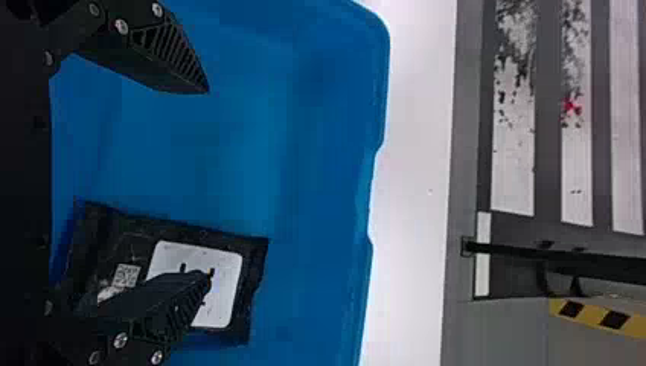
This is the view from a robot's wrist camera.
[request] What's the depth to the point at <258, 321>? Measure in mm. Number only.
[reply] 294
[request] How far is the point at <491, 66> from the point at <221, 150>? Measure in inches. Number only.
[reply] 74.9
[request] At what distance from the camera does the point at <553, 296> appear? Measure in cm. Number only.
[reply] 194.3
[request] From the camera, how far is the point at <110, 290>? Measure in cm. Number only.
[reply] 22.2
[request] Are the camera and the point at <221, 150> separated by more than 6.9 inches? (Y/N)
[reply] Y
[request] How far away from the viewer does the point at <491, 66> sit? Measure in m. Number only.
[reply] 1.800
